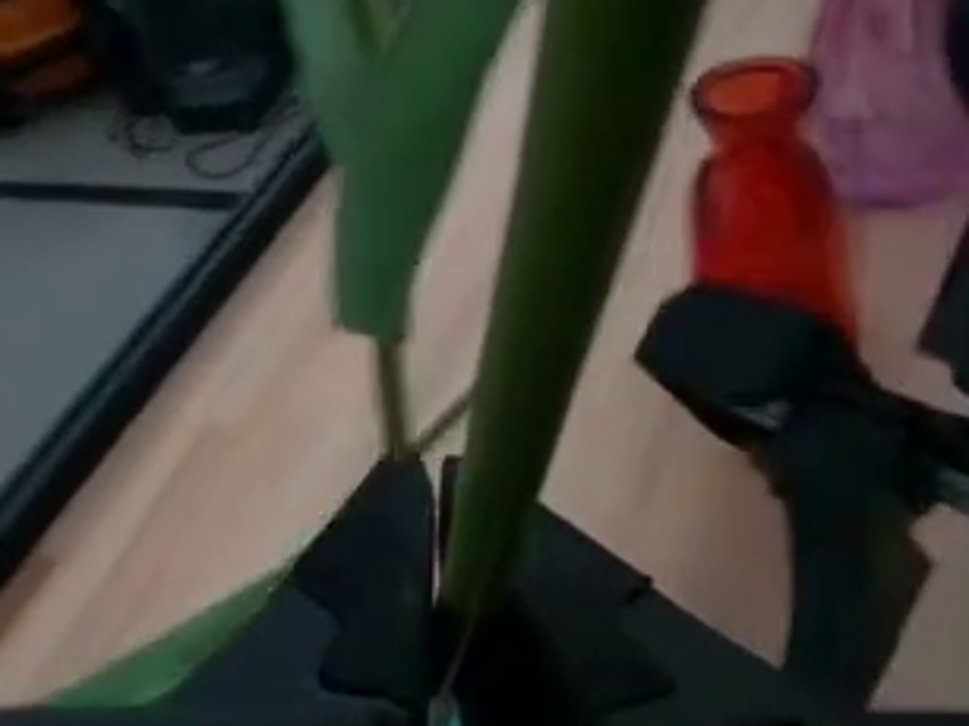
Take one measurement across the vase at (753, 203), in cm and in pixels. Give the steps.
Physical span ~ 4.2 cm
Edge pixels: (694, 211), (832, 193)
Span in the image = sqrt((832 - 694)**2 + (211 - 193)**2) = 139 px
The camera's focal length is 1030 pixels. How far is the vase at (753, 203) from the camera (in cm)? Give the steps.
Depth = focal length * physical span / span in the image = 1030 * 4.2 / 139 = 31.1 cm
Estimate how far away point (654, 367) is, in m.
0.24
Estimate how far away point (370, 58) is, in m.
0.14
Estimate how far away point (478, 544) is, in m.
0.07
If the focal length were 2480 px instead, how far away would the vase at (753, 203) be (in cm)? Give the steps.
Depth = focal length * physical span / span in the image = 2480 * 4.2 / 139 = 74.9 cm
